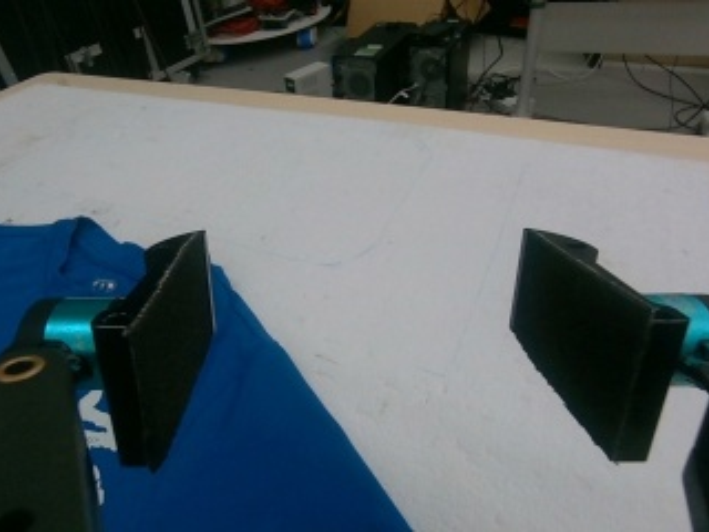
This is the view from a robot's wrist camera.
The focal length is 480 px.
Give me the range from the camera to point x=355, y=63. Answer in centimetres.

Point x=355, y=63 sits about 162.5cm away.

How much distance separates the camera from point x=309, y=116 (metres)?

The depth is 0.477m.

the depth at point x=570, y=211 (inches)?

12.9in.

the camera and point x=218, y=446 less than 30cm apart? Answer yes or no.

yes

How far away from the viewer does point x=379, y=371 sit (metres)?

About 0.241m.

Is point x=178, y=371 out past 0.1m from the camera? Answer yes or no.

no

